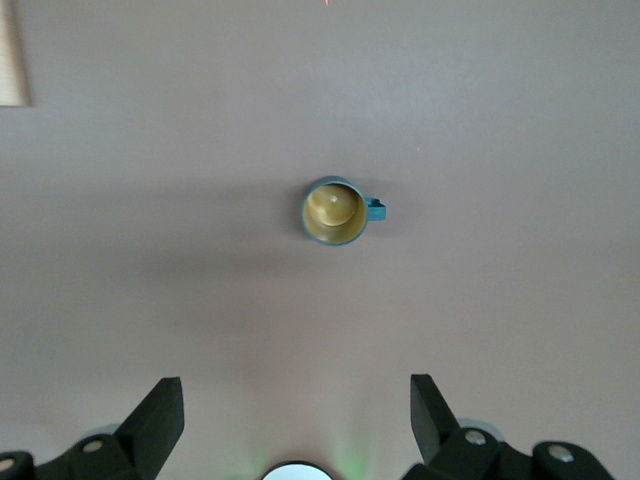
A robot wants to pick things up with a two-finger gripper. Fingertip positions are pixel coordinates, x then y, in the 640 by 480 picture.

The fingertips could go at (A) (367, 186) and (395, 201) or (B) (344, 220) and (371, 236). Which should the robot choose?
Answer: B

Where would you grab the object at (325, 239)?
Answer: [[346, 215], [380, 229]]

